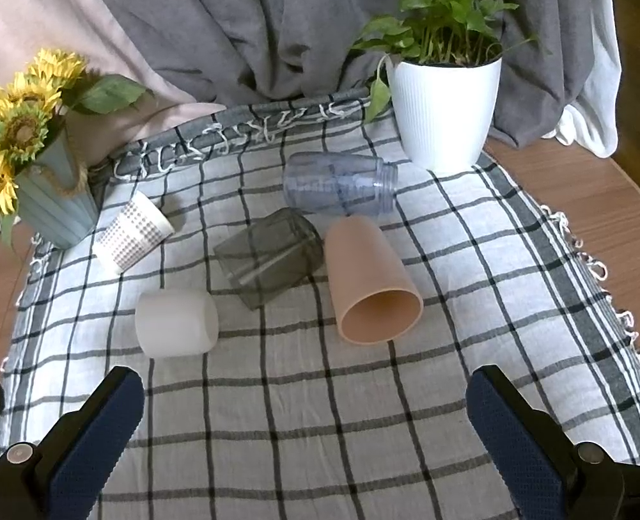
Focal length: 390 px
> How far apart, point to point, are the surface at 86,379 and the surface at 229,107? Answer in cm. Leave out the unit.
46.3
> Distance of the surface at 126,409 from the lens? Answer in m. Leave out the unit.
0.095
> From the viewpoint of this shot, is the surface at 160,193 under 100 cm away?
Yes.
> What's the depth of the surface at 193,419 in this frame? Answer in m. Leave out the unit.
0.327
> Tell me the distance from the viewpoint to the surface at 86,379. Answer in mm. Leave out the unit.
366
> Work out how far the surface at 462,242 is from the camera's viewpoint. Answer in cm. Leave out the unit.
40.5
